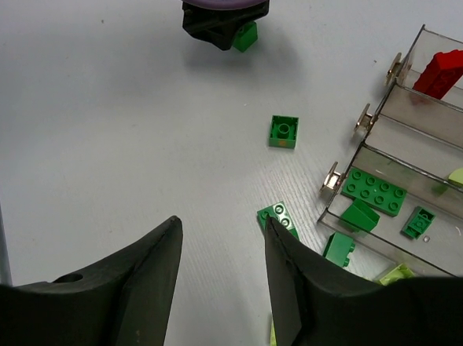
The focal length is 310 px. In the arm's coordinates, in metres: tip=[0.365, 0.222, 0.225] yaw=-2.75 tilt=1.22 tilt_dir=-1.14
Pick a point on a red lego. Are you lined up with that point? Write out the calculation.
Red lego: at (446, 67)
Where the gripper would land, going straight down: (247, 264)
Gap right in the picture ≈ 0.210 m
Gap up in the picture ≈ 0.192 m
Picture right, in the arm's axes = (cos(yaw), sin(yaw)) = (cos(-2.75), sin(-2.75)) = (-0.924, -0.382)
Picture up, in the arm's axes = (-sin(yaw), cos(yaw)) = (0.382, -0.924)
Move = gap right × picture right + gap up × picture up = 0.210 × (-0.924, -0.382) + 0.192 × (0.382, -0.924) = (-0.121, -0.258) m
Goal = tip + move = (0.365, 0.222) + (-0.121, -0.258) = (0.244, -0.036) m
Distance to move = √((-0.121)² + (-0.258)²) = 0.285 m
Lined up (within 0.02 m)? 0.285 ≥ 0.02, so no
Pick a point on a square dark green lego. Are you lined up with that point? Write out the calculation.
Square dark green lego: at (284, 125)
Where the gripper would land, going straight down: (247, 264)
Gap right in the picture ≈ 0.045 m
Gap up in the picture ≈ 0.160 m
Picture right, in the arm's axes = (cos(yaw), sin(yaw)) = (cos(-2.75), sin(-2.75)) = (-0.924, -0.382)
Picture up, in the arm's axes = (-sin(yaw), cos(yaw)) = (0.382, -0.924)
Move = gap right × picture right + gap up × picture up = 0.045 × (-0.924, -0.382) + 0.160 × (0.382, -0.924) = (0.020, -0.165) m
Goal = tip + move = (0.365, 0.222) + (0.020, -0.165) = (0.385, 0.057) m
Distance to move = √(0.020² + (-0.165)²) = 0.166 m
Lined up (within 0.02 m)? 0.166 ≥ 0.02, so no
